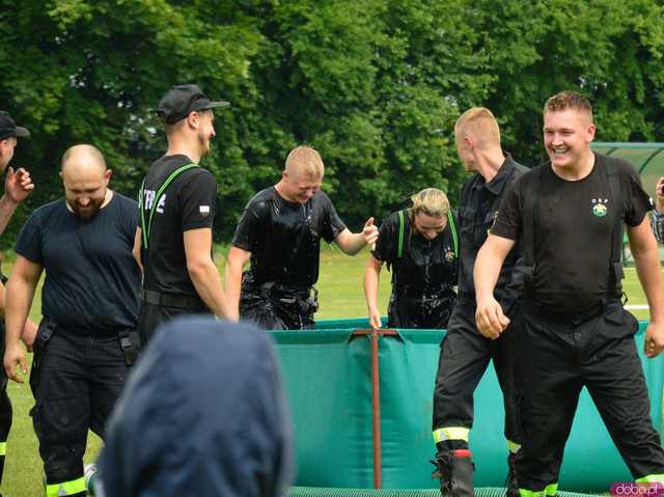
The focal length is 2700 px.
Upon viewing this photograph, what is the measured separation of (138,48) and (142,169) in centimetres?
392

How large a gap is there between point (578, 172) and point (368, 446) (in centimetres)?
360

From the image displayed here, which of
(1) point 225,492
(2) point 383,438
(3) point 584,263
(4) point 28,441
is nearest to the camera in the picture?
(1) point 225,492

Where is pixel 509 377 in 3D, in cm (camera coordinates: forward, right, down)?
(1424, 94, 68)

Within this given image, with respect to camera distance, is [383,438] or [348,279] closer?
[383,438]

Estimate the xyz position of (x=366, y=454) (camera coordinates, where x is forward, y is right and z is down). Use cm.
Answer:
(1559, 20, 119)

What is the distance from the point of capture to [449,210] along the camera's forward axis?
17609 millimetres

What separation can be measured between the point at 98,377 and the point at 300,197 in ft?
13.7

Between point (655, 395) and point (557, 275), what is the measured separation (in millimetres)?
3946

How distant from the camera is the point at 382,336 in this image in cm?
1542

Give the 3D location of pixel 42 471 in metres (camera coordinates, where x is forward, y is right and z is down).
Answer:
(17.62, -1.89, 1.46)

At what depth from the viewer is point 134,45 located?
245 feet

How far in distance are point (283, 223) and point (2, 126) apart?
11.0 ft

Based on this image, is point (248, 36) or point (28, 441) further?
point (248, 36)

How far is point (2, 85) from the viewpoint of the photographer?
2781 inches

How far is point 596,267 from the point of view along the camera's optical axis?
12414 millimetres

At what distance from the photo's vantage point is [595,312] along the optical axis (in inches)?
492

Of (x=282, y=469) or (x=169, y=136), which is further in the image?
(x=169, y=136)

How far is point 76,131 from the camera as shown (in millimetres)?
71875

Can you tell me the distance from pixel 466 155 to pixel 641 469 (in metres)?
2.86

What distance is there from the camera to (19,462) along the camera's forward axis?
18.3 metres

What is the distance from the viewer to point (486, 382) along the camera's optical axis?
16.0 m

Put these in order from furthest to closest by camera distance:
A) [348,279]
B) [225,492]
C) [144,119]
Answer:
[144,119], [348,279], [225,492]
